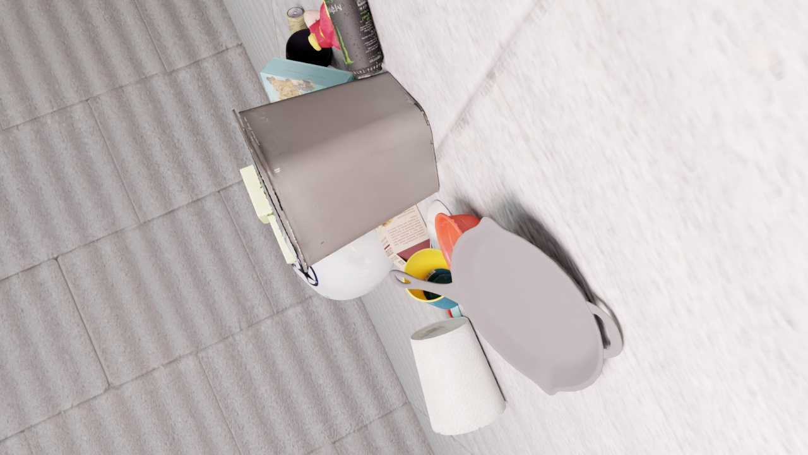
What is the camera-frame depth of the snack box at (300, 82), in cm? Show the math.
Opposite edges: (267, 96), (352, 74)
True size parallel to the image plane ≈ 15.8 cm
Size in the image = √((352 − 267)² + (96 − 74)²) = 88 px
Focal length ≈ 580 px
Depth = focal length × true size / size in the image = 580 × 15.8 / 88 = 104.1 cm
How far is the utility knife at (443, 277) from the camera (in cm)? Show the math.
Opposite edges: (433, 245), (451, 317)
True size parallel to the image plane ≈ 12.7 cm
Size in the image = √((451 − 433)² + (317 − 245)²) = 74 px
Depth = focal length × true size / size in the image = 580 × 12.7 / 74 = 99.5 cm
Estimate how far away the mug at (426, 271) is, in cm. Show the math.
Opposite edges: (426, 248), (441, 308)
True size parallel to the image plane ≈ 9.4 cm
Size in the image = √((441 − 426)² + (308 − 248)²) = 62 px
Depth = focal length × true size / size in the image = 580 × 9.4 / 62 = 87.9 cm
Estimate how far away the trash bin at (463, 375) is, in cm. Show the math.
Opposite edges: (438, 321), (474, 430)
True size parallel to the image plane ≈ 19.7 cm
Size in the image = √((474 − 438)² + (430 − 321)²) = 115 px
Depth = focal length × true size / size in the image = 580 × 19.7 / 115 = 99.4 cm
